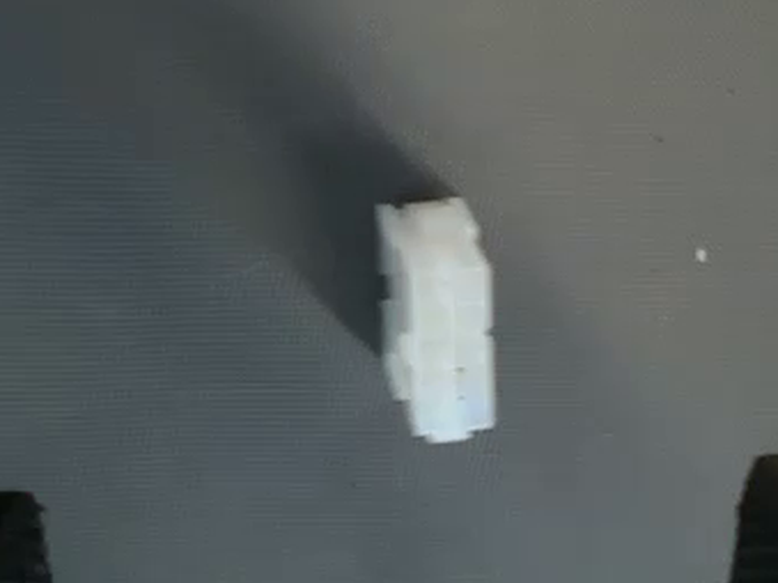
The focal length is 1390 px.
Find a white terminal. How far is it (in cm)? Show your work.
Position in the image: (439, 306)
Opposite edges: (432, 203), (442, 442)
Size in pixels = sqrt((442 - 432)^2 + (442 - 203)^2) = 239 px
Real size: about 3.4 cm
Distance from the camera = focal length * real size / size in pixels = 1390 * 3.4 / 239 = 19.8 cm
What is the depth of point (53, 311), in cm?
19.0
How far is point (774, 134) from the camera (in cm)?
19.6
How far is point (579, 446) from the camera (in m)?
0.206
